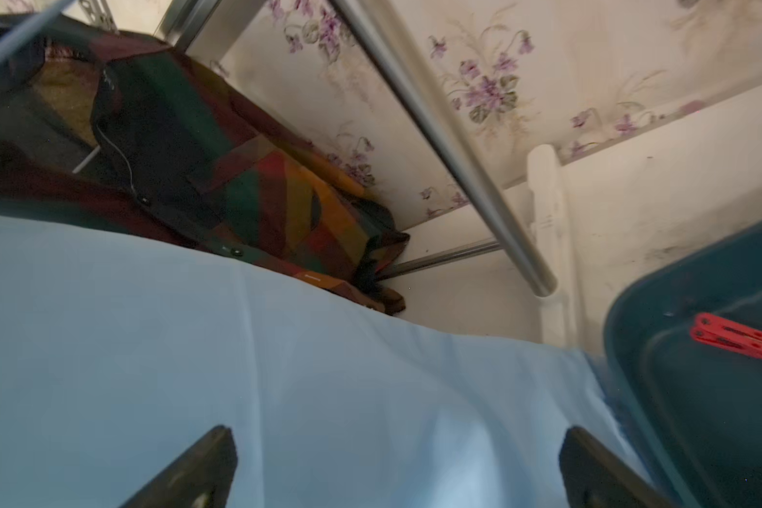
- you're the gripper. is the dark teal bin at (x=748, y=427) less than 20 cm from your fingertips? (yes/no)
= no
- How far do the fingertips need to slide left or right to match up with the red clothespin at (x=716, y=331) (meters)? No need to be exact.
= right by 0.23
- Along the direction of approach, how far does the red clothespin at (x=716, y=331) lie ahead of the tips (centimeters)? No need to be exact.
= 12
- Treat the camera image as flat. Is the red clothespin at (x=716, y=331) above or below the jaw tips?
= above
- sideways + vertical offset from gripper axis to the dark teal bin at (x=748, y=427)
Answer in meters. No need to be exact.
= right by 0.23 / down by 0.10
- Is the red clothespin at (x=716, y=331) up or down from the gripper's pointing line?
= down
